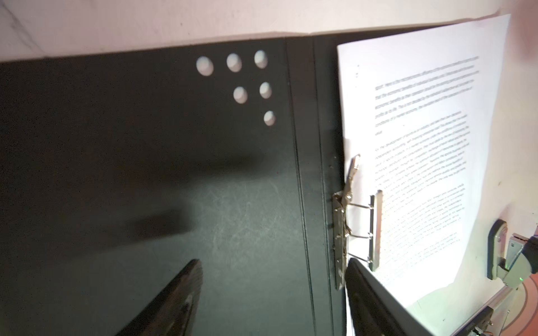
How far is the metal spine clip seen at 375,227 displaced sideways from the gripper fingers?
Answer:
Estimate: 82 millimetres to the right.
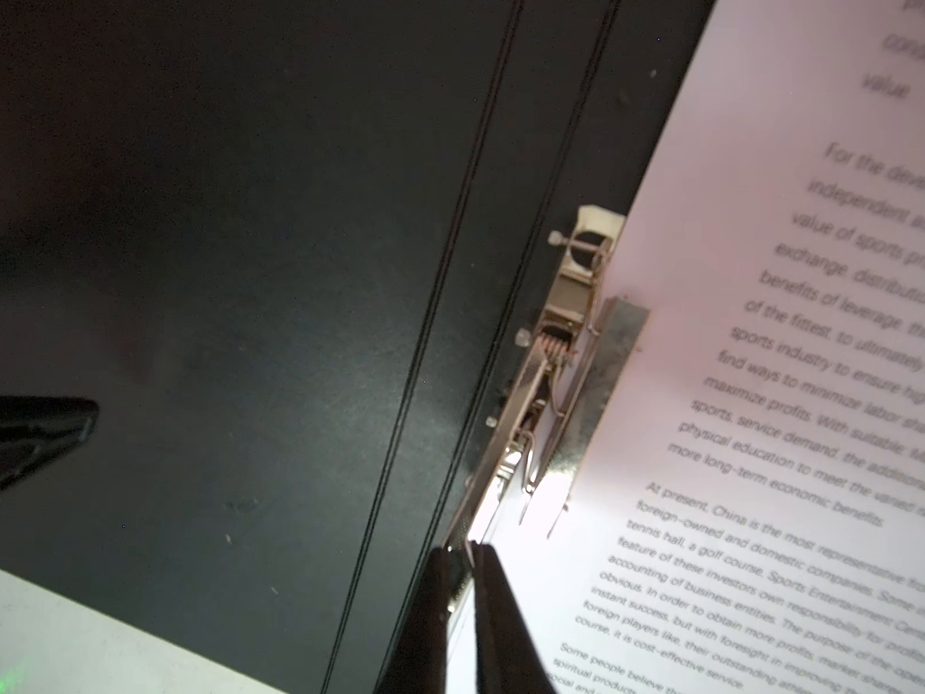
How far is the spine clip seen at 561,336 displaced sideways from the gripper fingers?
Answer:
Estimate: 28 millimetres to the right.
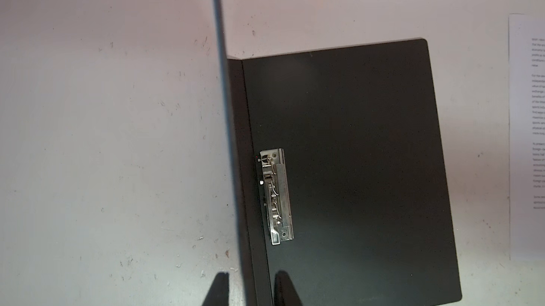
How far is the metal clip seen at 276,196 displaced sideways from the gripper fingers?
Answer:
Estimate: 38 millimetres to the right.
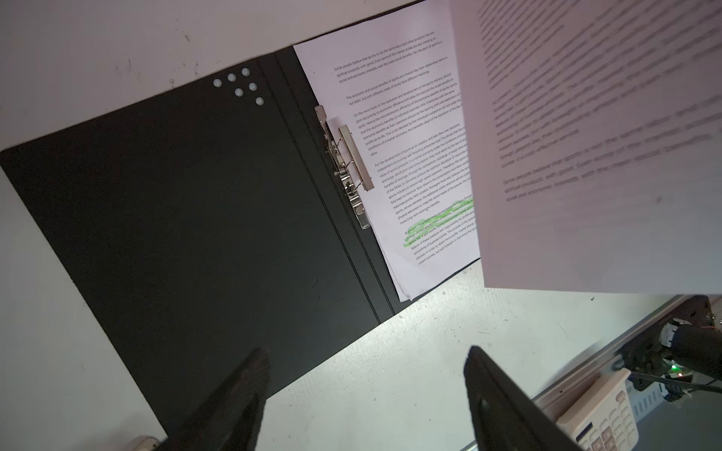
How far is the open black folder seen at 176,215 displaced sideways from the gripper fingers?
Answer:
Estimate: 180 millimetres to the left.
